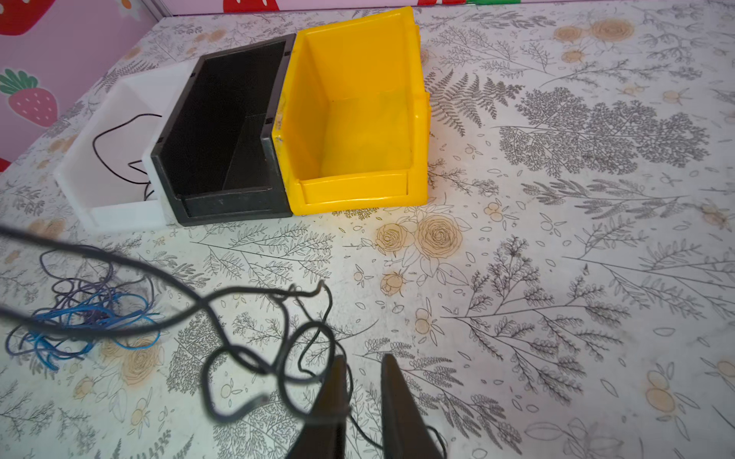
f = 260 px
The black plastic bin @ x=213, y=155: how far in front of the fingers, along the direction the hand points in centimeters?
around 23.2cm
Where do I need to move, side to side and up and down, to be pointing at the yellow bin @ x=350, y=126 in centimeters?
left 1.1cm, up 4.6cm
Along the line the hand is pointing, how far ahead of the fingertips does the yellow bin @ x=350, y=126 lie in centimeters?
around 25.7cm
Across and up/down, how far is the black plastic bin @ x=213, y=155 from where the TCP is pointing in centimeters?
left 16.7cm, up 2.1cm
